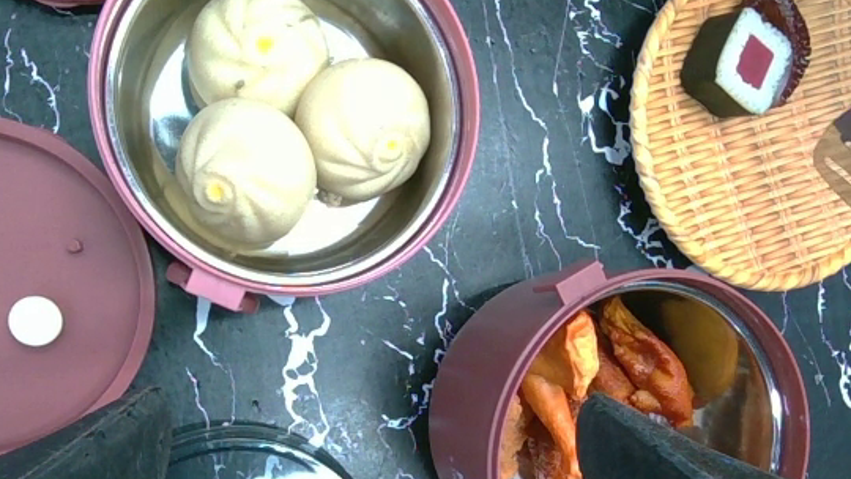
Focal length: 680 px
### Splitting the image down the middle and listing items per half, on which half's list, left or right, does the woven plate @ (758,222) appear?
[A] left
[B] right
[B]

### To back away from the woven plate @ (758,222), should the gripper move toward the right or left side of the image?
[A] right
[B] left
[B]

